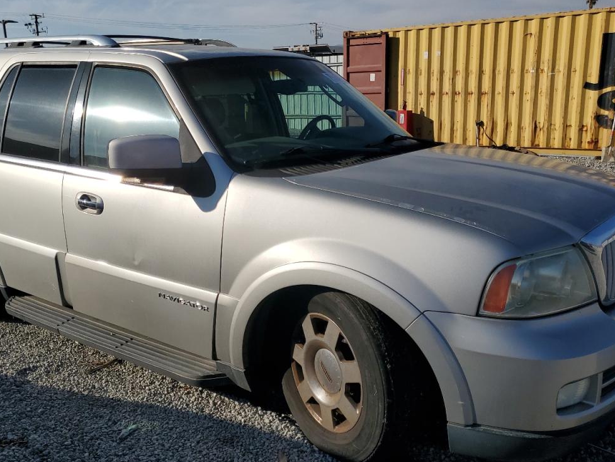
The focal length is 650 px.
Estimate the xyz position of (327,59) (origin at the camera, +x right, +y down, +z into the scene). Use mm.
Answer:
(517, -4608, 17756)

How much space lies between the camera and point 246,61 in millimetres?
3732

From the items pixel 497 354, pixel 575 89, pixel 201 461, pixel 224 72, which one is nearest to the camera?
pixel 497 354

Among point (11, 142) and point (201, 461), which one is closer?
point (201, 461)

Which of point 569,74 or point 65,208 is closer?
point 65,208

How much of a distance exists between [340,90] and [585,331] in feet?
7.43

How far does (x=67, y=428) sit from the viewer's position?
10.4 ft

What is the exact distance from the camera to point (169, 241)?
3.14 meters

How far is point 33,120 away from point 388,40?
38.9 feet

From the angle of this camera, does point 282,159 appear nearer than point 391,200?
No

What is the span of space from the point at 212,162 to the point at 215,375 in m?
1.02

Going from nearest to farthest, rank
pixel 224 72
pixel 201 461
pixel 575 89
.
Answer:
pixel 201 461 < pixel 224 72 < pixel 575 89

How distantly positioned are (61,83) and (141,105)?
0.74 m

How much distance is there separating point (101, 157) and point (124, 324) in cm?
91

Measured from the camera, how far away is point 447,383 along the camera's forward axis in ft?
7.96

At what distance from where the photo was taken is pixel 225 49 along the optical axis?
3890 mm

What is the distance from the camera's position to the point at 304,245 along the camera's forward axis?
2.69m

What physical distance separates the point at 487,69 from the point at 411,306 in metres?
12.0

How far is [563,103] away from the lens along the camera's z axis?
41.7ft

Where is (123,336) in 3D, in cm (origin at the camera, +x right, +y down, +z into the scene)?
(-101, 58, 353)

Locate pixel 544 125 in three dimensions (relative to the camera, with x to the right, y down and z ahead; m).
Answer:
(4.60, -2.05, 12.94)

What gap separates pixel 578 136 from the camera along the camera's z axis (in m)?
12.6

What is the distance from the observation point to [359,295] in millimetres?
2532
